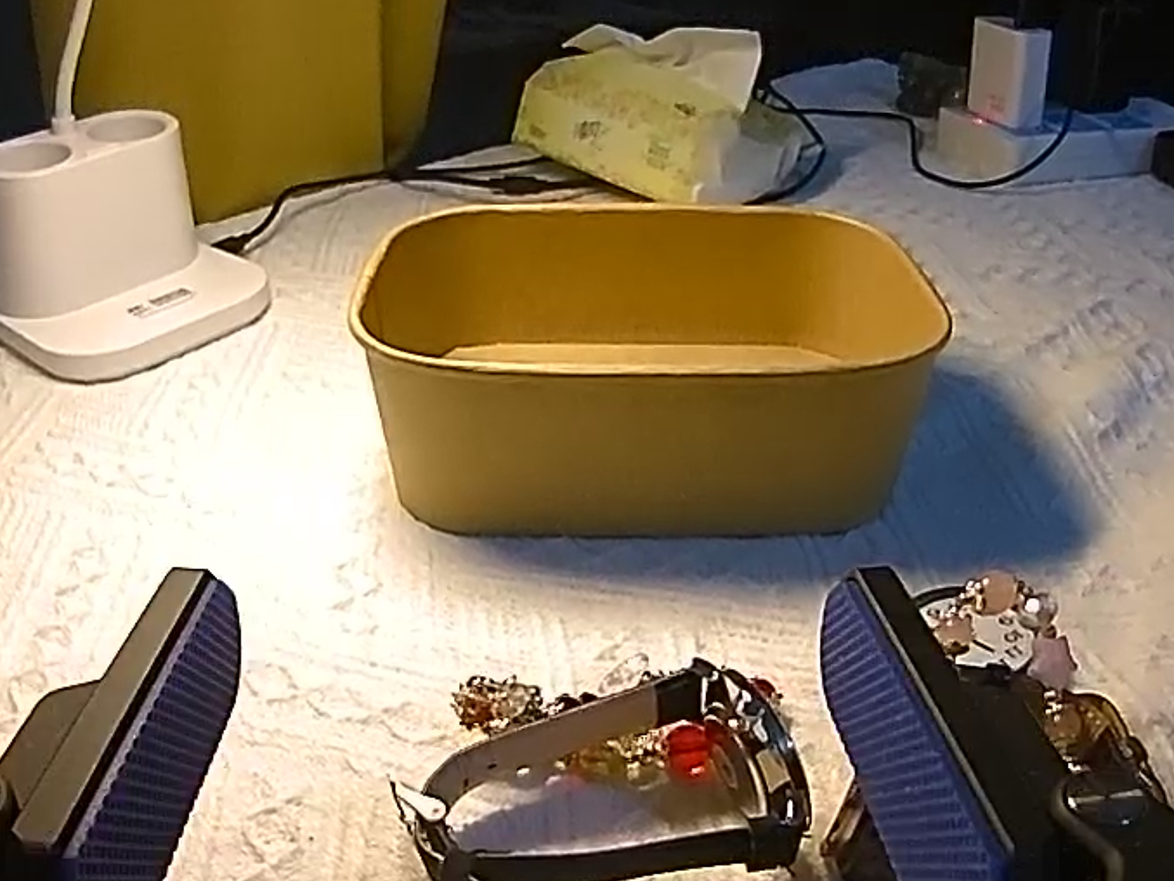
(1) What's the tan rectangular container @ (673, 328)'s width? Tell me briefly.
Solution: Somewhere near 14.3 cm.
(2) How distant is the white desk lamp @ (104, 281) from the tan rectangular container @ (673, 328)? Answer in a sentence.
Solution: It comes to 22.0 cm.
(3) How far does the camera sit from the white desk lamp @ (104, 281)? Tell me briefly.
Solution: Close to 39.8 cm.
